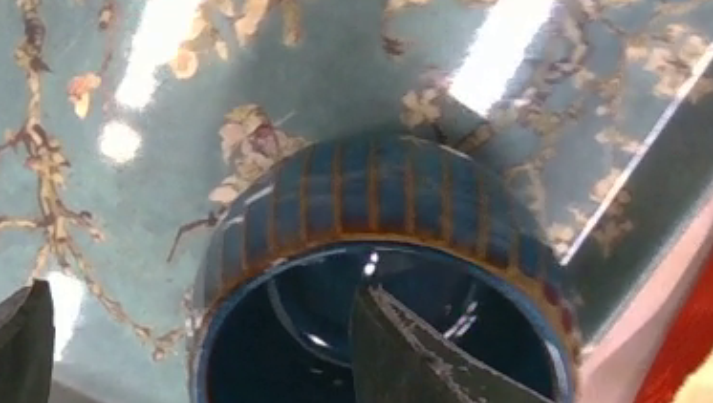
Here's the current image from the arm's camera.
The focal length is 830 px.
Q: Straight-line distance, the blue mug at pixel column 283, row 386 to pixel column 289, row 239? Use mm.
A: 64
Q: pixel column 564, row 247 vs pixel column 289, row 239, which is further away
A: pixel column 564, row 247
Q: The blue mug at pixel column 283, row 386 — depth? Use mm.
A: 211
